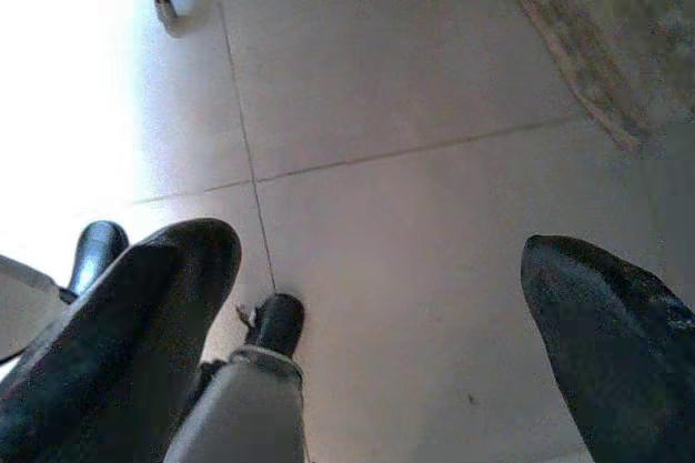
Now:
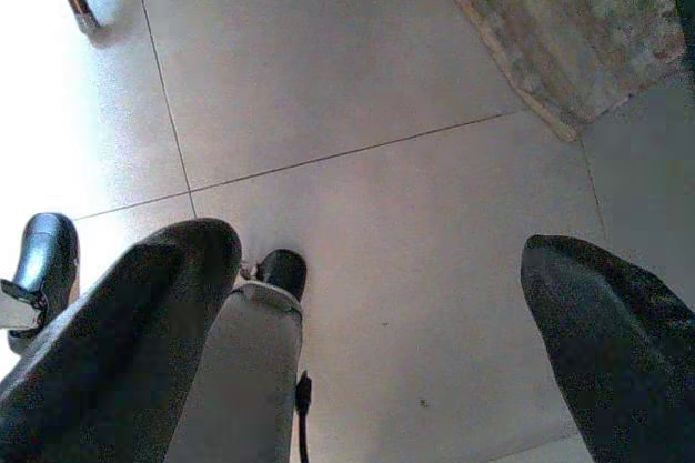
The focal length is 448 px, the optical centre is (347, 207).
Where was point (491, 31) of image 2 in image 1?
[556, 38]
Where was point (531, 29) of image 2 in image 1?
[595, 38]
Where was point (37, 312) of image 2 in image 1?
hidden
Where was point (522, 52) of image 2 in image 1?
[586, 60]
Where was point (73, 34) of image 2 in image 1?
[152, 23]
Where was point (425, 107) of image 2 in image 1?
[488, 109]
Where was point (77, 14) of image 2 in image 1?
[157, 4]
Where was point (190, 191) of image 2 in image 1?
[254, 180]
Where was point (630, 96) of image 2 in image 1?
[692, 109]
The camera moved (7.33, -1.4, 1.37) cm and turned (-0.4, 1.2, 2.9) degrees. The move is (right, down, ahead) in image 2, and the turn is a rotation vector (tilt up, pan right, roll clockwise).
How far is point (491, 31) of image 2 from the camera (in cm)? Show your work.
In image 1: (556, 38)
Lens distortion: small
With the camera's turn undone = (556, 38) rotated by (0.4, -1.2, -2.9) degrees = (536, 26)
Disparity in x = 536 − 491 = 45 px
Pixels from centre = 536 − 347 = 189 px
Depth = (focal length × move right − pixels from centre × move ahead) / disparity = (448 × 7.33 − 189 × 1.37) / 45 = (3283.84 − 258.93) / 45 = 3024.91 / 45 = 67.2 cm
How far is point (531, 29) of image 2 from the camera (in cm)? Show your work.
In image 1: (595, 38)
Lens distortion: small
With the camera's turn undone = (595, 38) rotated by (0.4, -1.2, -2.9) degrees = (575, 24)
Disparity in x = 575 − 531 = 44 px
Pixels from centre = 575 − 347 = 228 px
Depth = (focal length × move right − pixels from centre × move ahead) / disparity = (448 × 7.33 − 228 × 1.37) / 44 = (3283.84 − 312.36) / 44 = 2971.48 / 44 = 67.5 cm
